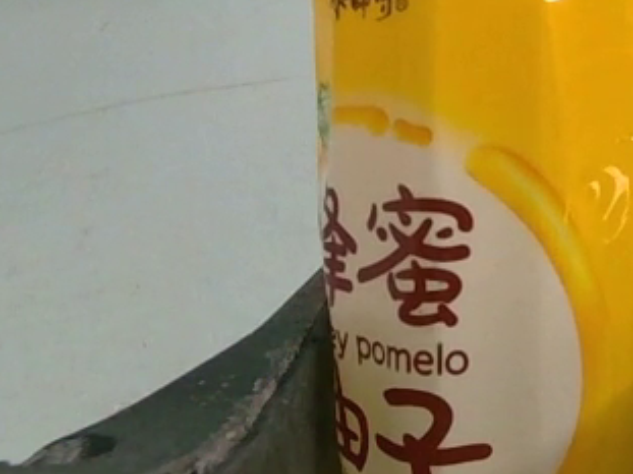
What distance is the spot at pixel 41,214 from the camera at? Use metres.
Roughly 0.405 m
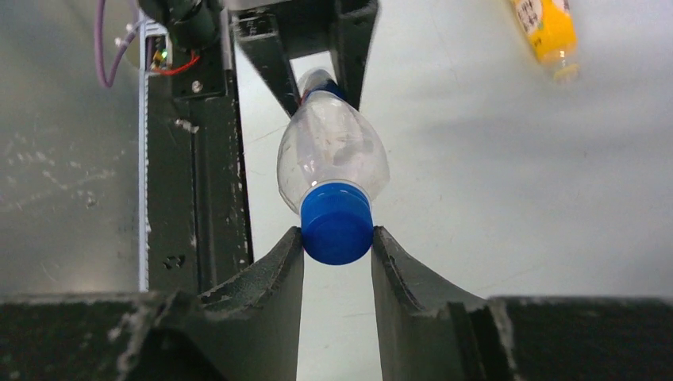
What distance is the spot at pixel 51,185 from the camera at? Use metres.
Roughly 0.427 m
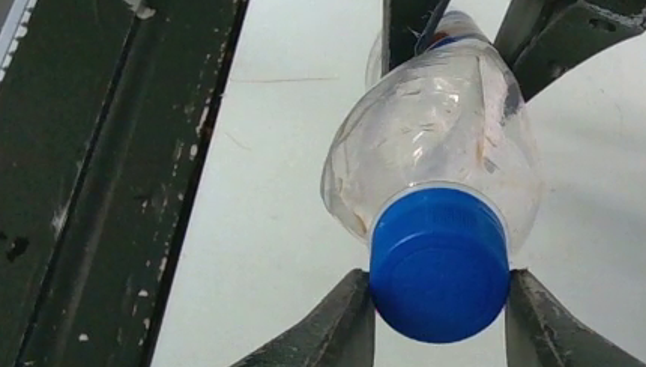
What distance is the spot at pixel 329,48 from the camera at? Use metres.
Roughly 0.480 m
